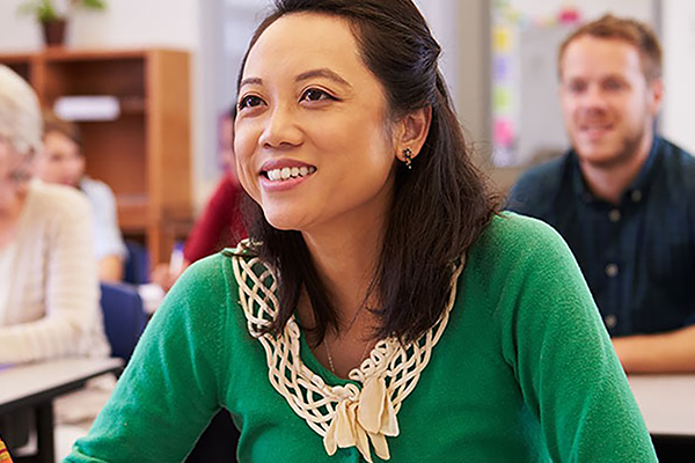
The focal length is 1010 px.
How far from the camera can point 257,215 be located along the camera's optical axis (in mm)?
1446

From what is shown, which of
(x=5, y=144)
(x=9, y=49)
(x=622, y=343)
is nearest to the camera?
(x=622, y=343)

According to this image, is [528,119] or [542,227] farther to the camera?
[528,119]

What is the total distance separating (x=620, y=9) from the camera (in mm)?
5059

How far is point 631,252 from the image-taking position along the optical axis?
246 cm

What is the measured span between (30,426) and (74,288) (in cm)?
49

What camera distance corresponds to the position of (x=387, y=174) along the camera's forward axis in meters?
1.30

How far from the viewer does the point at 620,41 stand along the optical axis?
8.36 ft

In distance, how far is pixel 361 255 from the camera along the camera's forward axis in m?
1.36

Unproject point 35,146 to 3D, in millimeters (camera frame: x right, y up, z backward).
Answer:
(-814, 222, -2627)

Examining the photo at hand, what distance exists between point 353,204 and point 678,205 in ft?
4.59

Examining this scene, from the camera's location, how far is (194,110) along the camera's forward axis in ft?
21.6

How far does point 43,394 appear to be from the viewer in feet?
6.78

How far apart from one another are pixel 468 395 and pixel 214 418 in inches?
19.7

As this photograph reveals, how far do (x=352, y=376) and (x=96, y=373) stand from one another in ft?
3.53

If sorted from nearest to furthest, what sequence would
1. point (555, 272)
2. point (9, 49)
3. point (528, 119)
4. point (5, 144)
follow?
point (555, 272), point (5, 144), point (528, 119), point (9, 49)

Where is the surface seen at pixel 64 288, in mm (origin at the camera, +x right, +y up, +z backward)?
(-740, -150, -2631)

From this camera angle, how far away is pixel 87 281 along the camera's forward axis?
265 cm

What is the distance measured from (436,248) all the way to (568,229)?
4.26ft

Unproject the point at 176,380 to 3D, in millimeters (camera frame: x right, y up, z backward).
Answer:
(-241, -210, -1419)

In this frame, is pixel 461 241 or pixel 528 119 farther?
pixel 528 119

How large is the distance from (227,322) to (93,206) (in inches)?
150

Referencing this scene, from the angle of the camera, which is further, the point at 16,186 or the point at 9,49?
the point at 9,49
